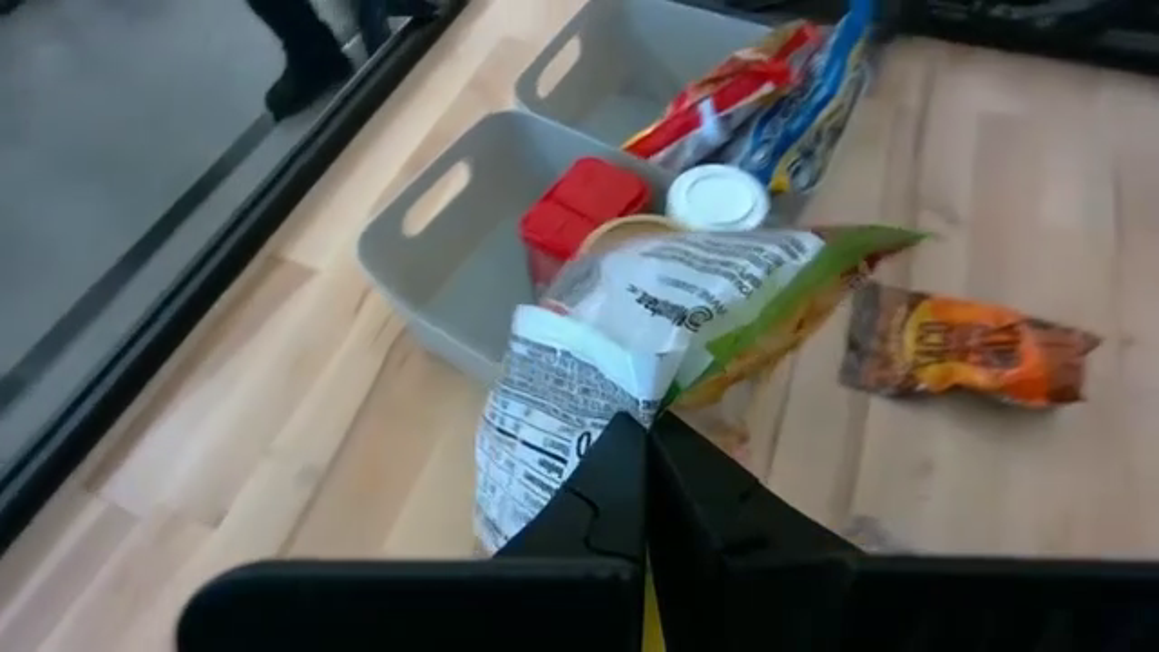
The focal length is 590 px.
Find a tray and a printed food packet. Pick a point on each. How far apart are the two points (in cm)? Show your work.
Tray: at (448, 270), depth ≈ 37.5 cm
Printed food packet: at (935, 343), depth ≈ 33.8 cm
Gap in the image plane ≈ 29.4 cm
Depth gap = 37.5 - 33.8 = 3.7 cm
Straight-line distance = sqrt(gap in the image plane^2 + depth gap^2) = sqrt(29.4^2 + 3.7^2) = 29.6 cm
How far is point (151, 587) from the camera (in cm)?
29.2
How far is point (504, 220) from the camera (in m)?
0.398
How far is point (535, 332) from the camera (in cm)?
12.3
